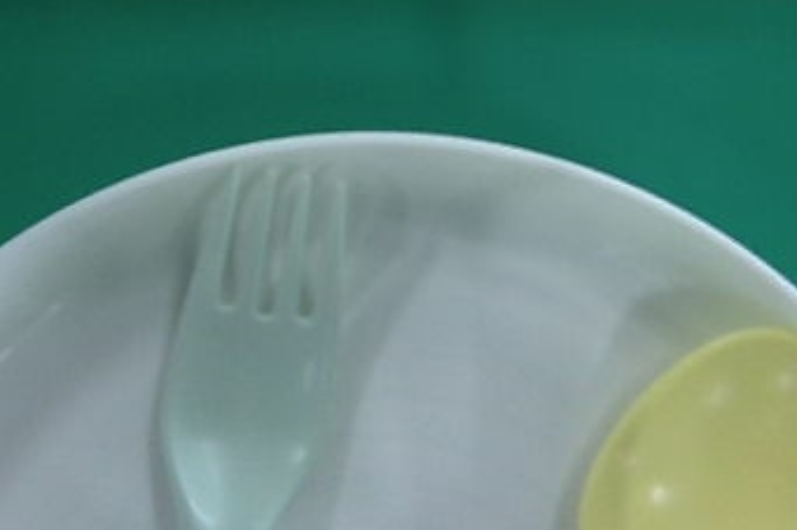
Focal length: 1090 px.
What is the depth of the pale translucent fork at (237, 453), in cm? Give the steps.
Real size ≈ 2.4 cm
Endpoints: (158, 447), (310, 460)
Apparent size = √((310 - 158)² + (460 - 447)²) = 153 px
Depth = focal length × real size / apparent size = 1090 × 2.4 / 153 = 17.1 cm
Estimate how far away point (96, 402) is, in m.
0.172
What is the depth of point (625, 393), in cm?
17.4
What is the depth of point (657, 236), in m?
0.165
